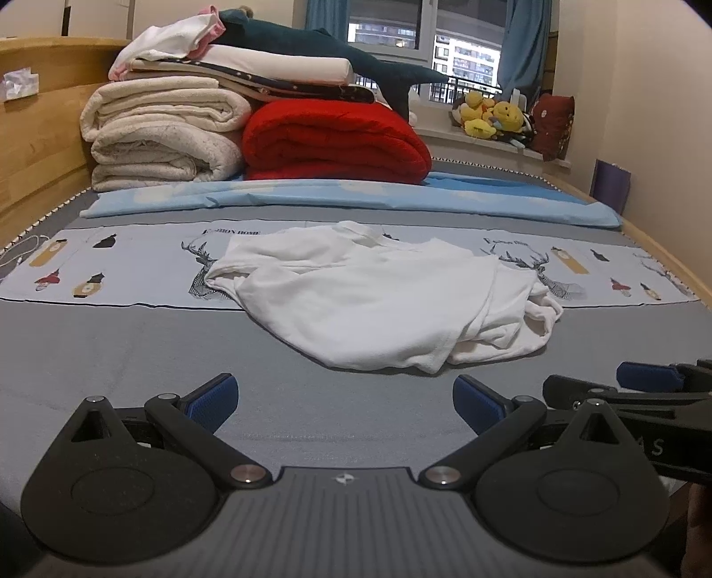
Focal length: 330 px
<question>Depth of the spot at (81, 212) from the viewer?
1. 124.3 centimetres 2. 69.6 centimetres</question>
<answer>2. 69.6 centimetres</answer>
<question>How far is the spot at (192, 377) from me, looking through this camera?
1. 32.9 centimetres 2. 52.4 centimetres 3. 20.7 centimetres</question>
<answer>1. 32.9 centimetres</answer>
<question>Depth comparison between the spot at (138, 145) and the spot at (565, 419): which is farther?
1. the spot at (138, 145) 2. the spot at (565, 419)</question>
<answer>1. the spot at (138, 145)</answer>
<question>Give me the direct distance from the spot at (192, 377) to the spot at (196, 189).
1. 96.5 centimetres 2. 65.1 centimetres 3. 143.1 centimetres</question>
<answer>2. 65.1 centimetres</answer>
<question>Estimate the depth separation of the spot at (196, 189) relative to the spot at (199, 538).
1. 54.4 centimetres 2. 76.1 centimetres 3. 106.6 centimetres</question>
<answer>2. 76.1 centimetres</answer>
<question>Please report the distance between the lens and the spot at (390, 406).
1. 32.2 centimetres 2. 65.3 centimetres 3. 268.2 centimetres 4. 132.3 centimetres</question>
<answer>1. 32.2 centimetres</answer>
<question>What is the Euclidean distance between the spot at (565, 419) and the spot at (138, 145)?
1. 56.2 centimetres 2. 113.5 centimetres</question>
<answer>2. 113.5 centimetres</answer>
